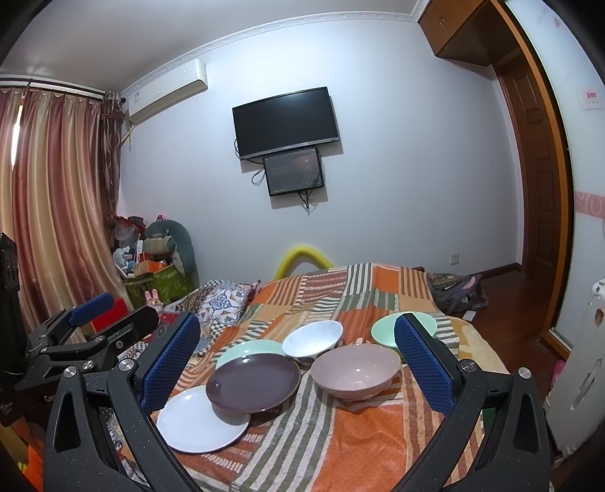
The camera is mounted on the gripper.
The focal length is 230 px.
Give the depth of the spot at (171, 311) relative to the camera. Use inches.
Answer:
around 40.2 inches
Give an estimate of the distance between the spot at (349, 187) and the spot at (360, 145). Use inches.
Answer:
around 13.0 inches
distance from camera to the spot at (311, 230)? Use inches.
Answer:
around 68.2 inches
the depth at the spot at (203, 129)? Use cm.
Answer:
around 163.1 centimetres
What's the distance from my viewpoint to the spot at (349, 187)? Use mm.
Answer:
around 1621 millimetres
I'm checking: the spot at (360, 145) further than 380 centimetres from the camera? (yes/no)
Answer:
no
